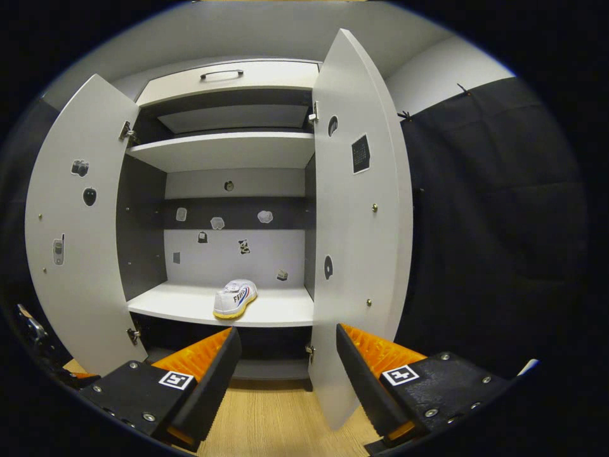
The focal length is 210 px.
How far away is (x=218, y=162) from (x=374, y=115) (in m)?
0.554

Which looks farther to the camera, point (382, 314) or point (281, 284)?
point (281, 284)

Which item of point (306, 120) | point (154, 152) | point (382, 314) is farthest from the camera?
point (306, 120)

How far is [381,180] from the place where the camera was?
0.164 m

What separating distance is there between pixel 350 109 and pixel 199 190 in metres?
0.610

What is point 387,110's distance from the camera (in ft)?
0.459

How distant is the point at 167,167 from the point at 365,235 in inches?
26.57

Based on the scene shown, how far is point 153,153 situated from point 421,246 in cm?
118.7

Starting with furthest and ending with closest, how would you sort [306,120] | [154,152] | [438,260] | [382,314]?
[438,260] → [306,120] → [154,152] → [382,314]

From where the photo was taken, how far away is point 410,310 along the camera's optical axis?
91.5 cm

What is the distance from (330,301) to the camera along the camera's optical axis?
294 millimetres

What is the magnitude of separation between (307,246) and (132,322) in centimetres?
60.9

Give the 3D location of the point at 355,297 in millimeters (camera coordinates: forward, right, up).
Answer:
(210, 58, -86)

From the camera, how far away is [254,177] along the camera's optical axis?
2.203ft

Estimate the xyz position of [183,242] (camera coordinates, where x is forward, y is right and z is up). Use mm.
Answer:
(636, -430, -54)

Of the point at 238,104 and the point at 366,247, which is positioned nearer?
the point at 366,247

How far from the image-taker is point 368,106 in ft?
0.539

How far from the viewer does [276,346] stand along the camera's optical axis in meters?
0.602

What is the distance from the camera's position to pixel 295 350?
58.8 cm

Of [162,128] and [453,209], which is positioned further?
[453,209]

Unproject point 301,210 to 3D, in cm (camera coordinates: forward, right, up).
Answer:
(69.9, -1.1, 7.1)

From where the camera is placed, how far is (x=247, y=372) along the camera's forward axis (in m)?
0.450

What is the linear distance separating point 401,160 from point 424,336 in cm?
108.8
